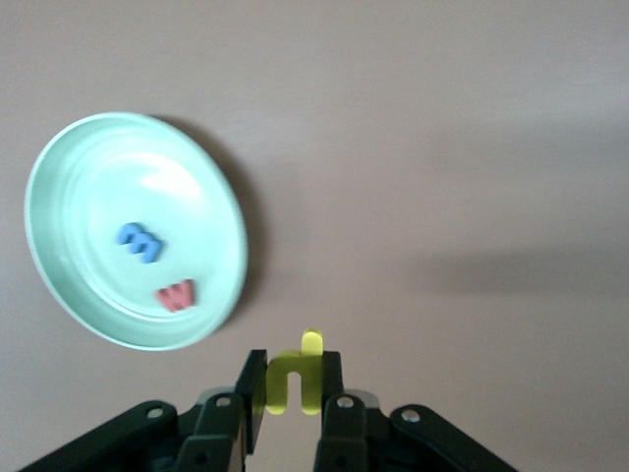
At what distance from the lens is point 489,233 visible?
0.914ft

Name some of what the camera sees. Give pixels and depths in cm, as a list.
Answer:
- yellow r-like letter (312, 376): 15.1 cm

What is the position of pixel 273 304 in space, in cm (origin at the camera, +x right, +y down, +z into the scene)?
(-3.8, 5.5, 32.7)

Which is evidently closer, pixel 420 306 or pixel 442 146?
pixel 442 146

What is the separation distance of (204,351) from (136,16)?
0.28 metres

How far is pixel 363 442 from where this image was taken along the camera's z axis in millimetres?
92

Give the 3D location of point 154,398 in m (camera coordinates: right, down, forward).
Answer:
(-0.163, 0.159, 0.379)

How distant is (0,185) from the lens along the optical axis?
35.4cm

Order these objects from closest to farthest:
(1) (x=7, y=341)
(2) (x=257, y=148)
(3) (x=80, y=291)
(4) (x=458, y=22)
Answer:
1. (4) (x=458, y=22)
2. (2) (x=257, y=148)
3. (3) (x=80, y=291)
4. (1) (x=7, y=341)

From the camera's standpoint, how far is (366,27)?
0.26m

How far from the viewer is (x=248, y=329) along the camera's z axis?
0.34m

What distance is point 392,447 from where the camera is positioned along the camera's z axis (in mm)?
106

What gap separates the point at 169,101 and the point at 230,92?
0.05 metres

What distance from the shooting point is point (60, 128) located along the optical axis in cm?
32.8

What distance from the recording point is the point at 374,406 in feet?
0.45

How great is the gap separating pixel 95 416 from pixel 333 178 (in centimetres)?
35.8

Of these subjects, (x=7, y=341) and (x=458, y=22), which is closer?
(x=458, y=22)

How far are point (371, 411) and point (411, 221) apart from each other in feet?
0.61
